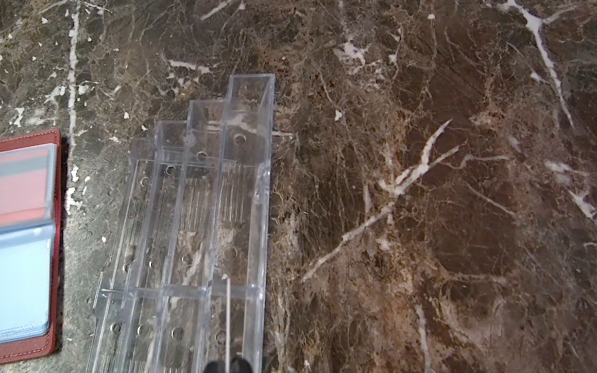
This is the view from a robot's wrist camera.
Determine the distance from the point at (x=324, y=286) to the point at (x=240, y=355). (Unit: centimeters) Return JSON.

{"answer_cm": 6.8}

Determine the distance from the point at (x=442, y=171) to the point at (x=169, y=348). (Unit: centimeters) Return JSON.

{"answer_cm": 22.6}

Determine the distance from the point at (x=404, y=24) to the point at (x=410, y=226). (Unit: centimeters) Return JSON.

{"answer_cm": 18.1}

